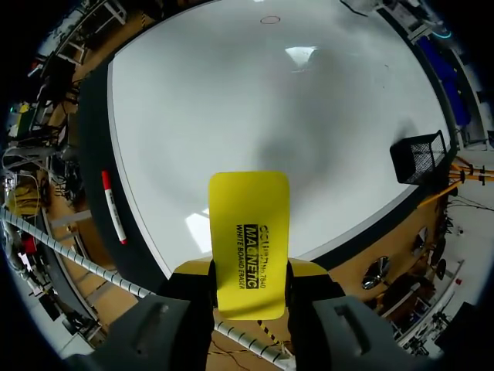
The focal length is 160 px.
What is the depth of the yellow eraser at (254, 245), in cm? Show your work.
True size: about 4.5 cm
Edge pixels: (211, 245), (288, 245)
Apparent size = 288 - 211 = 77 px
Distance from the camera = focal length * true size / apparent size = 160 * 4.5 / 77 = 9.4 cm
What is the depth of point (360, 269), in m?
1.061
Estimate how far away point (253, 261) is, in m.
0.088
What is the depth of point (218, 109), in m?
0.206
